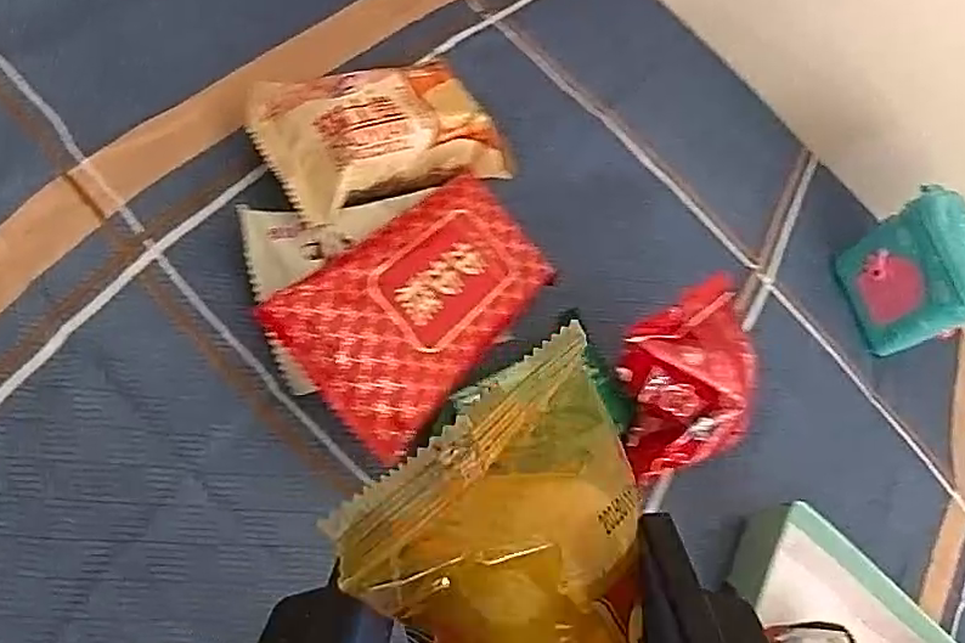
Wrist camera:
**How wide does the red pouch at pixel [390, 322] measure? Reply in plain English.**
Roughly 2.2in.

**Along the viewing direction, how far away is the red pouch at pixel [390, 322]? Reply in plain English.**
Depth: 9.3in.

